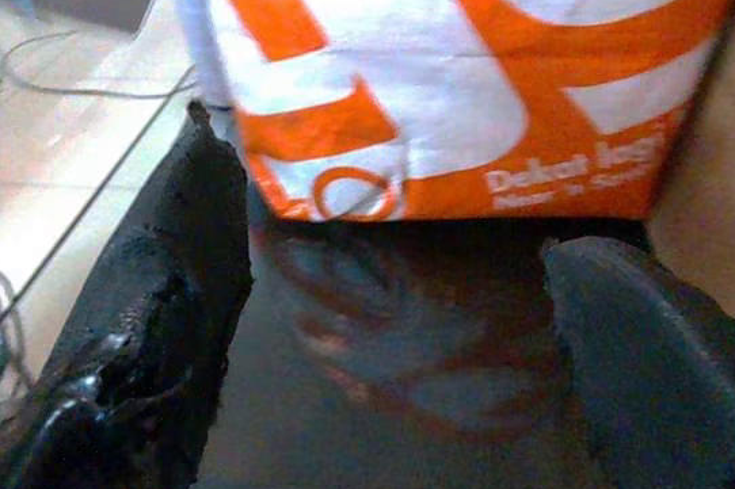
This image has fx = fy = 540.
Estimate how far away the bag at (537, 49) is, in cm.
30.0
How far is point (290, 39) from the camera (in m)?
0.302
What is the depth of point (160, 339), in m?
0.060
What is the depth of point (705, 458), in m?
0.063
